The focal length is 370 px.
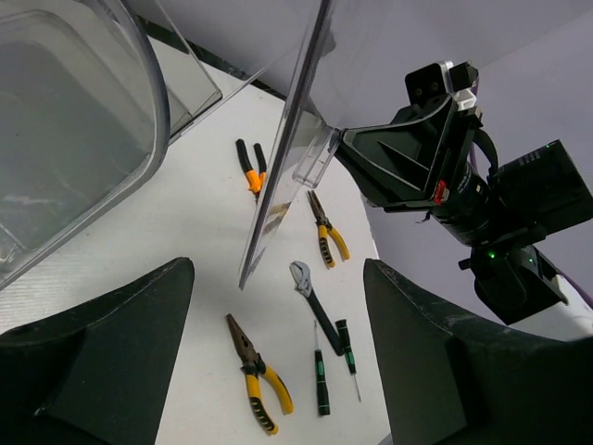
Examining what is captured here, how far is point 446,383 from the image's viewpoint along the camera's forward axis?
0.070 m

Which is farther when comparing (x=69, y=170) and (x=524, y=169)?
(x=69, y=170)

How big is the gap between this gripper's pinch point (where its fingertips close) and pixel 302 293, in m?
0.483

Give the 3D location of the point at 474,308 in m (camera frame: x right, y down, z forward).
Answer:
(0.416, 0.184, 0.811)

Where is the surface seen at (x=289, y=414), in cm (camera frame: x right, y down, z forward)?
(0.0, 26.9, 51.6)

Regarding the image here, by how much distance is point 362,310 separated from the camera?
0.754 meters

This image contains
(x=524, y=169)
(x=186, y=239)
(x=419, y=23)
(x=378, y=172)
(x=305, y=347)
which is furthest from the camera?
(x=419, y=23)

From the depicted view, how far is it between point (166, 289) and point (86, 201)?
32.5cm

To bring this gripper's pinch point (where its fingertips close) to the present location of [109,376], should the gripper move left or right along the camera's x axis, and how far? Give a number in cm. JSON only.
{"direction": "left", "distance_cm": 3.7}

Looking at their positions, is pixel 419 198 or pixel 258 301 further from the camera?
pixel 258 301

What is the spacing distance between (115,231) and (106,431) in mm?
360

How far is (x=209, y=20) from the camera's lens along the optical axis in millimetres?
591

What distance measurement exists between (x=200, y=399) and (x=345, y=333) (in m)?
0.317

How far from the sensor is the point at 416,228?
0.903 metres

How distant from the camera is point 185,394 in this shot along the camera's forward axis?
0.409 metres

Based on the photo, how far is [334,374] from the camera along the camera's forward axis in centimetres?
61.8

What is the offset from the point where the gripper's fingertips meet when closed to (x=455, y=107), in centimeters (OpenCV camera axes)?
(14.5, -11.7, 15.5)

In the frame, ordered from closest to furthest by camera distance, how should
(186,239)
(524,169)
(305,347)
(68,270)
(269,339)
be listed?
(524,169), (68,270), (186,239), (269,339), (305,347)

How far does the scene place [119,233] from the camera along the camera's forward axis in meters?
0.411

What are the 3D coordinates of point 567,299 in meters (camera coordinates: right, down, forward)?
(0.262, 0.070, 0.339)

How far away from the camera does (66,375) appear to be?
0.069 metres

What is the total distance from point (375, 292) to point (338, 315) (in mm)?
575

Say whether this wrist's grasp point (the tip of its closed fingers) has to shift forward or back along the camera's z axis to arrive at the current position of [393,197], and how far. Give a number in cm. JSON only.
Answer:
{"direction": "forward", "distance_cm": 14.8}

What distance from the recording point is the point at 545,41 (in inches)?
29.18

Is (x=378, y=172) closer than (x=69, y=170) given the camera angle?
Yes

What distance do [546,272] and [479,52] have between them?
600 mm

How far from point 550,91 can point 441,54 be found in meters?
0.233
